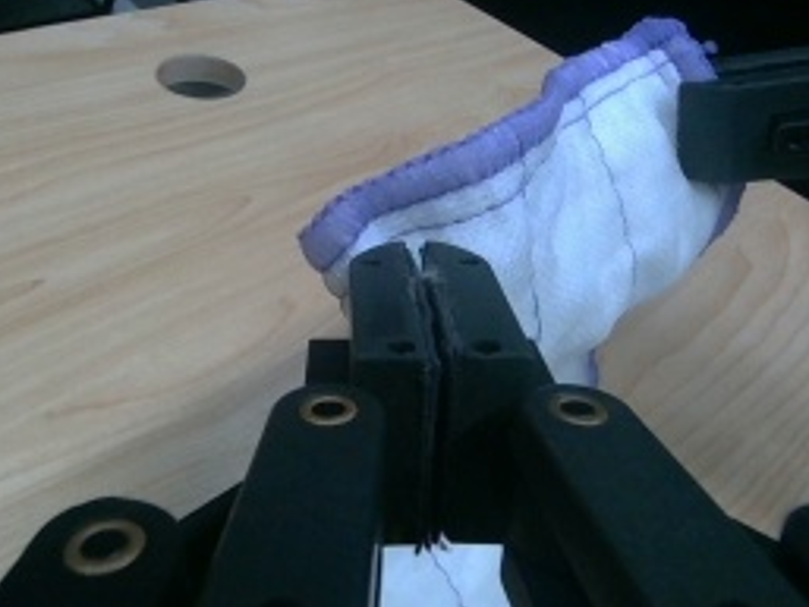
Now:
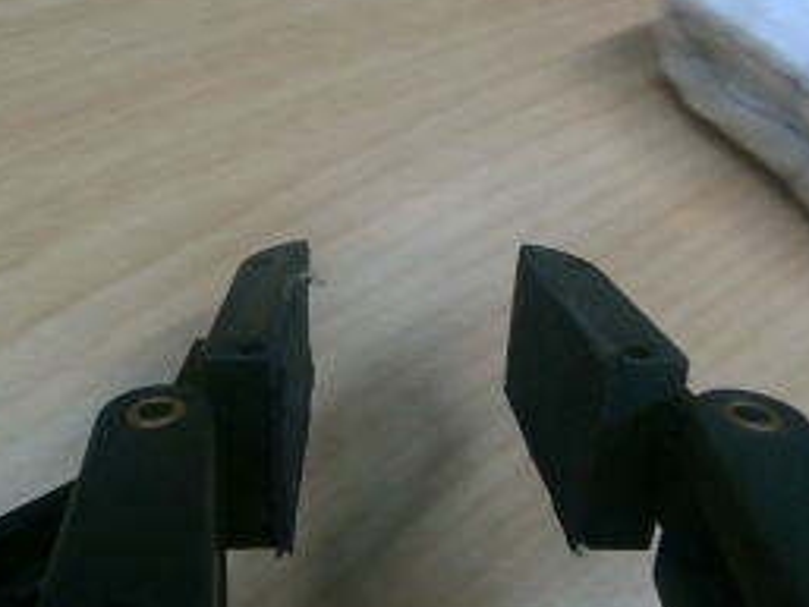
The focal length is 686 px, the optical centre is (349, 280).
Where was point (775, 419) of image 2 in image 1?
on the gripper
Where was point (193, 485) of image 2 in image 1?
on the gripper
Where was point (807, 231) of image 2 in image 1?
out of view
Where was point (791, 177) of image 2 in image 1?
out of view
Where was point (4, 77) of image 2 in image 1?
out of view
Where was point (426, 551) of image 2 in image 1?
out of view
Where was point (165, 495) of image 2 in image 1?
on the gripper
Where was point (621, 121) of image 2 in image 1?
out of view
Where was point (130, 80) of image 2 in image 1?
out of view
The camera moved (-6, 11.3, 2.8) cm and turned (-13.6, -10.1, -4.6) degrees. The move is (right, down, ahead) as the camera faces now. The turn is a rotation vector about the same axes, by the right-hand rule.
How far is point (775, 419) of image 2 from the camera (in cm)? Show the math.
In image 1: it moves with the camera, so can't triangulate
Depth by eye ≈ 6.7 cm
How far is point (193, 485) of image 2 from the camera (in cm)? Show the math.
In image 1: it moves with the camera, so can't triangulate
Depth by eye ≈ 6.0 cm
